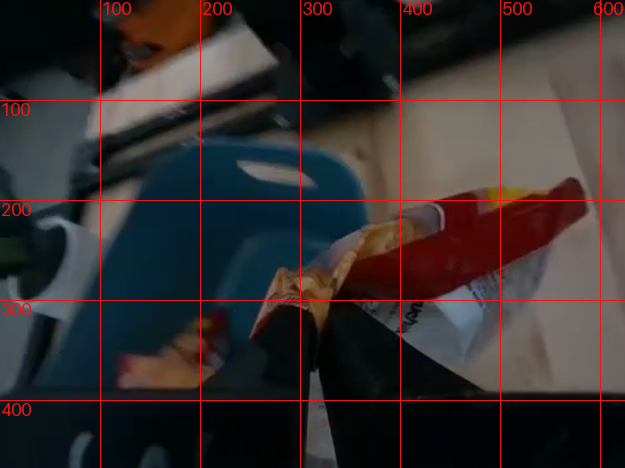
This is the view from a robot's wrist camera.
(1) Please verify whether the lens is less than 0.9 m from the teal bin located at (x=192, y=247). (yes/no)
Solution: yes
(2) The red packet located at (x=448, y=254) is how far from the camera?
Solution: 0.114 m
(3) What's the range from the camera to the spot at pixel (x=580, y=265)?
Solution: 0.268 m
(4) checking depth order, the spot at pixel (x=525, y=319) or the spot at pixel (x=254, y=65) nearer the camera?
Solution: the spot at pixel (x=525, y=319)
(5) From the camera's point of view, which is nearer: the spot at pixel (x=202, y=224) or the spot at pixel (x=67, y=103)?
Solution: the spot at pixel (x=202, y=224)
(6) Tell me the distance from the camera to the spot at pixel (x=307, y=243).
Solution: 0.344 m
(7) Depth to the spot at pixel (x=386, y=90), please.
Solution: 0.361 m
